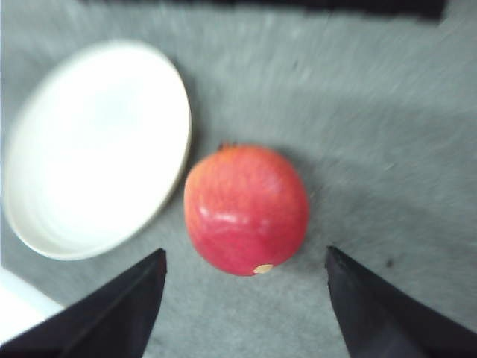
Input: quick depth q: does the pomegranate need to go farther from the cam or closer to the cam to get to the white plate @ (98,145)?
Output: farther
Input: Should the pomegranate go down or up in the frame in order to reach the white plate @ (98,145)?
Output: up
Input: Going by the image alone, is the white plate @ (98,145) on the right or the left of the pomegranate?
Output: left
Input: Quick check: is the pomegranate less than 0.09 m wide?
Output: yes
